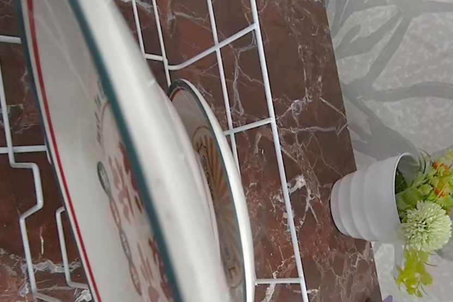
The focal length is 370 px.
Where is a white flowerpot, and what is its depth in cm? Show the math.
Location: (366, 217)
Edge pixels: (362, 238), (378, 161)
Span in the image = √((378 − 362)² + (238 − 161)²) = 79 px
Physical span ≈ 11.2 cm
Depth = focal length × physical span / span in the image = 370 × 11.2 / 79 = 52.5 cm
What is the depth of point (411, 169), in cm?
55.5
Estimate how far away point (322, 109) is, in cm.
62.3
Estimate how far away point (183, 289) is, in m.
0.06
